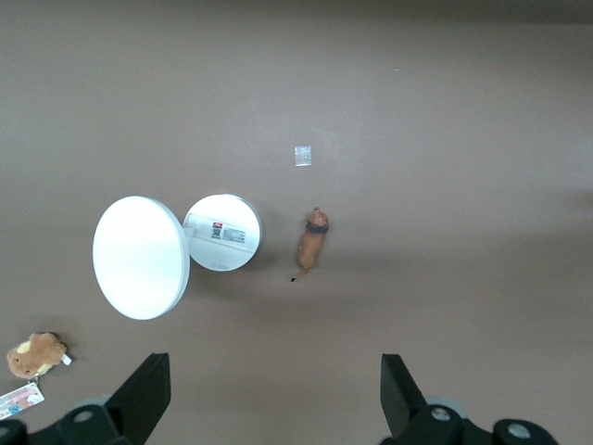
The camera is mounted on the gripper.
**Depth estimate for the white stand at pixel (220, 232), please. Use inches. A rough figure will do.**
It's 22 inches away.

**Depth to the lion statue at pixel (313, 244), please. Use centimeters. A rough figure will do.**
Roughly 52 centimeters from the viewpoint.

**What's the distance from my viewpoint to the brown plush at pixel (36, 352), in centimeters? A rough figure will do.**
The depth is 57 centimeters.

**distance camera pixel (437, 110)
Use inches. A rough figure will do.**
Roughly 22 inches from the viewpoint.

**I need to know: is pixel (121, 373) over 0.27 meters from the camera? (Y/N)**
Y

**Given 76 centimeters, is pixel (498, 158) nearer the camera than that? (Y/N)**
Y

